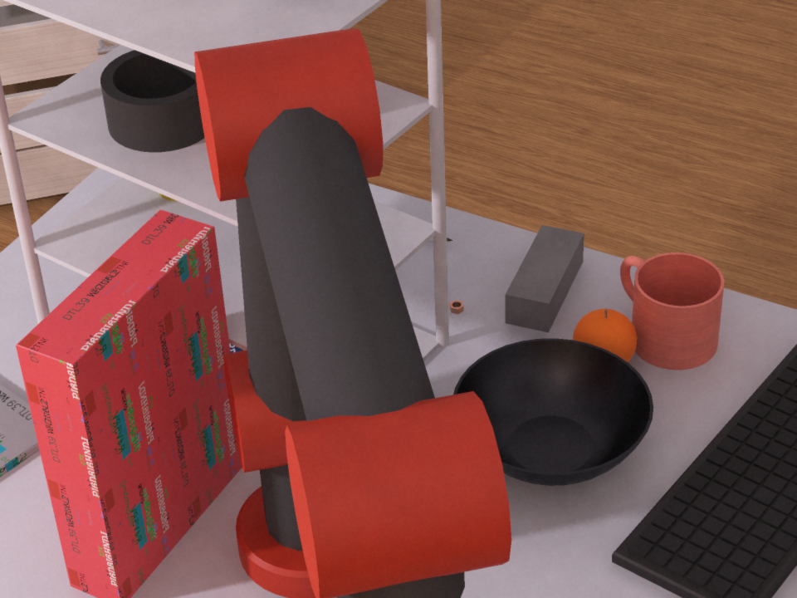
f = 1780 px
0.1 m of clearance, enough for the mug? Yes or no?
yes
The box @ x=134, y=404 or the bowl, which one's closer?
the box
